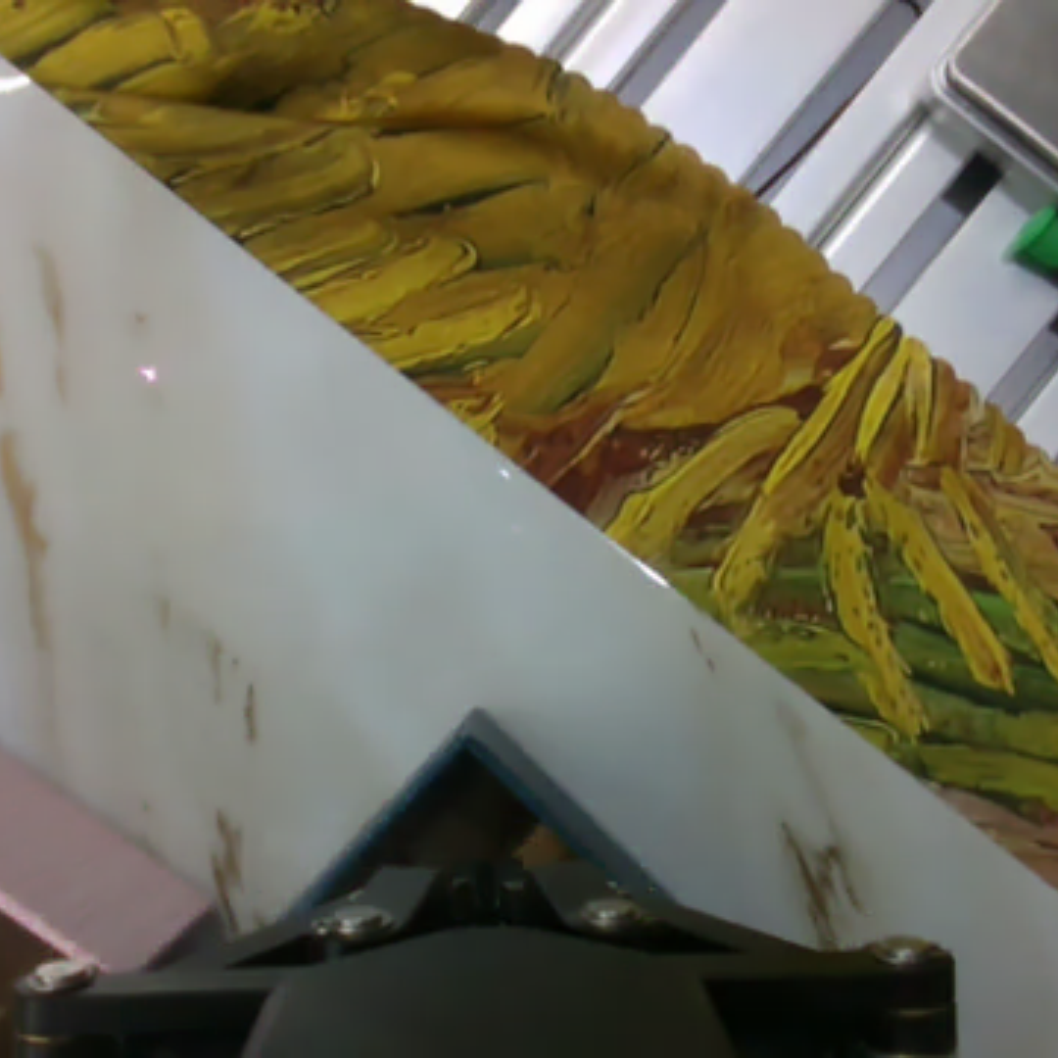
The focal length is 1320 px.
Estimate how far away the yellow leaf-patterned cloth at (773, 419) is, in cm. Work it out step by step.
Physical size: about 8.1 cm
Endpoints: (656, 569), (865, 303)
Apparent size = sqrt((865 - 656)^2 + (569 - 303)^2) = 338 px
Distance = focal length * physical size / apparent size = 1320 * 8.1 / 338 = 31.6 cm
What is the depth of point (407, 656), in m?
0.315
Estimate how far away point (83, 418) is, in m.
0.319
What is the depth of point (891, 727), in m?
0.314
